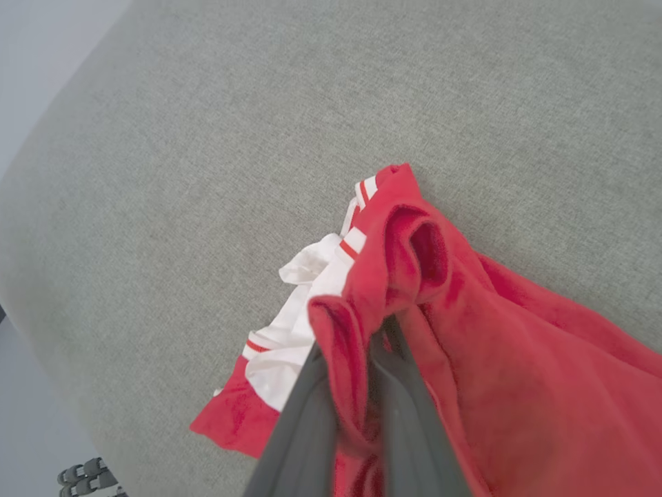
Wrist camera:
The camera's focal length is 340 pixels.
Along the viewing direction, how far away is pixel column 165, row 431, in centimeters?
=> Around 22.5 cm
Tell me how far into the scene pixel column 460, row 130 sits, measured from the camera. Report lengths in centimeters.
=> Around 20.2 cm
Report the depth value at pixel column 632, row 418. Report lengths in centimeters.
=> Around 12.2 cm
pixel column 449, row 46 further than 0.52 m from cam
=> No
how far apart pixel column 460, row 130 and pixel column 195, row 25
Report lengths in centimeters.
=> Around 27.9 cm
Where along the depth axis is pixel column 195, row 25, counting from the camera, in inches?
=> Around 12.8 in
